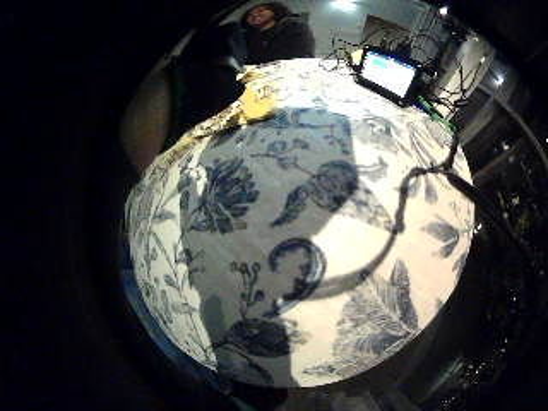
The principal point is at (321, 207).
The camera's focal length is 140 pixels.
Q: The point at 384,254 is how far from the camera?
A: The photo places the point at 384,254 at a depth of 10.0 cm.
Q: Guess how far the point at 345,139 is from the lens.
A: The point at 345,139 appears at a camera distance of 14.3 cm.
Q: What is the distance between the camera and the point at 439,154?
A: The point at 439,154 appears at a camera distance of 15.1 cm.
